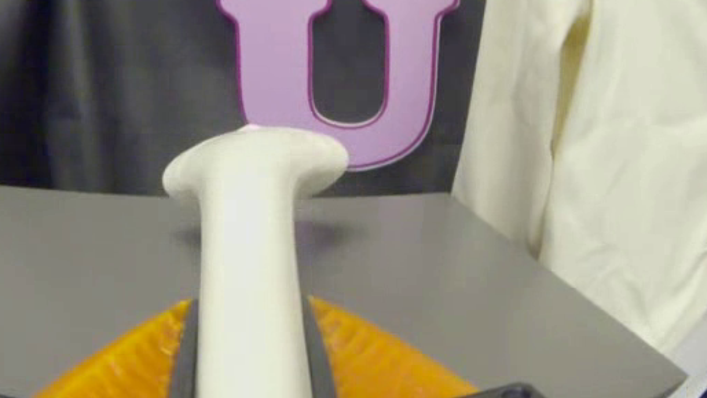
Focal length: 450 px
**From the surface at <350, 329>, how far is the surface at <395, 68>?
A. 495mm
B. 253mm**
A. 495mm

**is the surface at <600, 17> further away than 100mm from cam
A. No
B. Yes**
B. Yes

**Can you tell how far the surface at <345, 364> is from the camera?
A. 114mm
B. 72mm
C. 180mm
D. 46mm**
A. 114mm

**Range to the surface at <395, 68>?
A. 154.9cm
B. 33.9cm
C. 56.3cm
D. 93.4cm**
C. 56.3cm

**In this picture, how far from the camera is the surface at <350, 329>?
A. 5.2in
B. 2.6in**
A. 5.2in

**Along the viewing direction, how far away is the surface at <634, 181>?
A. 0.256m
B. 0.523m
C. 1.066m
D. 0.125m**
A. 0.256m

